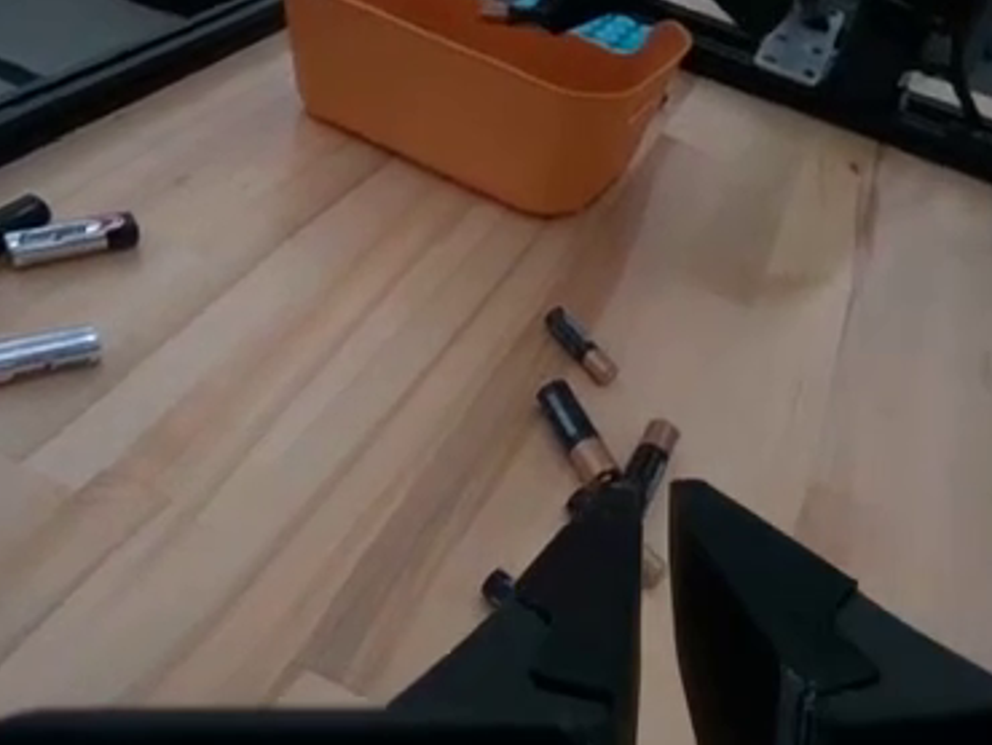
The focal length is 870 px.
the small orange plastic bin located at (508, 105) left-right relation to gripper: left
the small orange plastic bin range from camera: 16.4 inches
the small orange plastic bin above/below tool axis (wrist cam): 1.3 inches up
